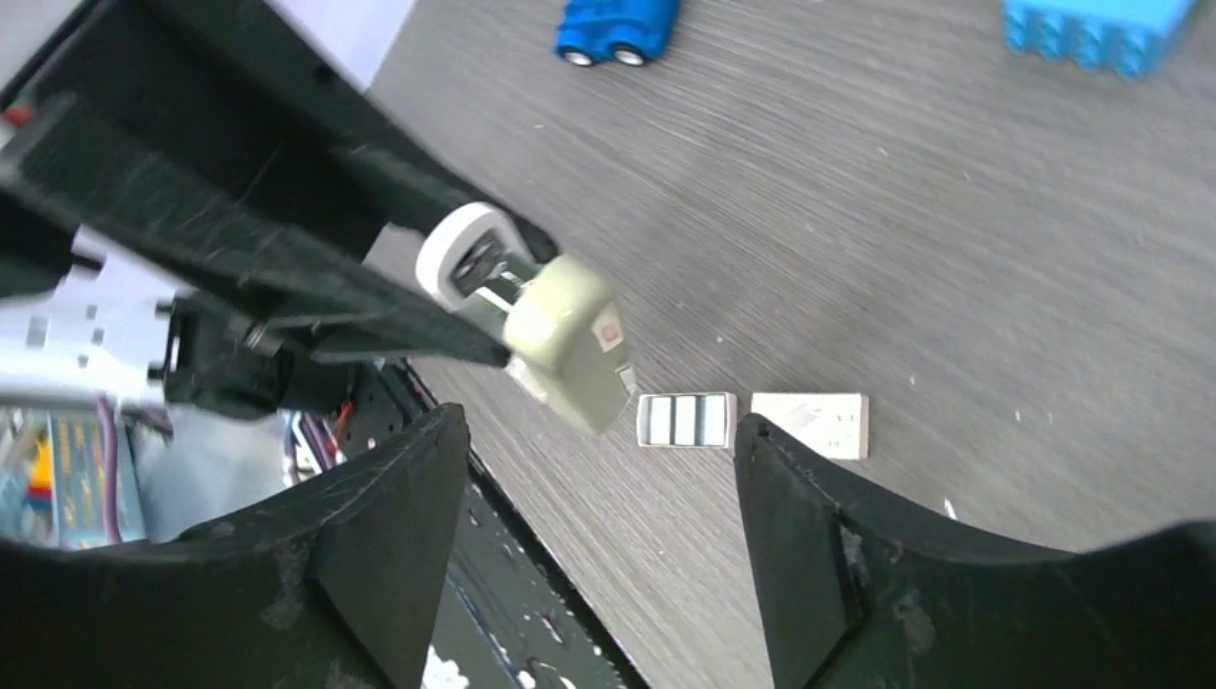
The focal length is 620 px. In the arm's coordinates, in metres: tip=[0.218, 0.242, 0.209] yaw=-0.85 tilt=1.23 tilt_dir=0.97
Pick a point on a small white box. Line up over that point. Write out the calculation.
Small white box: pixel (686, 419)
Spot straight below the gripper: (833, 468)
Gap right in the picture ≈ -0.073 m
Gap up in the picture ≈ 0.029 m
Picture right, in the arm's axes = (cos(yaw), sin(yaw)) = (cos(-0.85), sin(-0.85)) = (0.660, -0.751)
Picture up, in the arm's axes = (-sin(yaw), cos(yaw)) = (0.751, 0.660)
Move = gap right × picture right + gap up × picture up = -0.073 × (0.660, -0.751) + 0.029 × (0.751, 0.660) = (-0.026, 0.074) m
Goal = tip + move = (0.218, 0.242) + (-0.026, 0.074) = (0.192, 0.316) m
Length of the move = √((-0.026)² + 0.074²) = 0.078 m
Lined up already (within 0.02 m)? 0.078 ≥ 0.02, so no
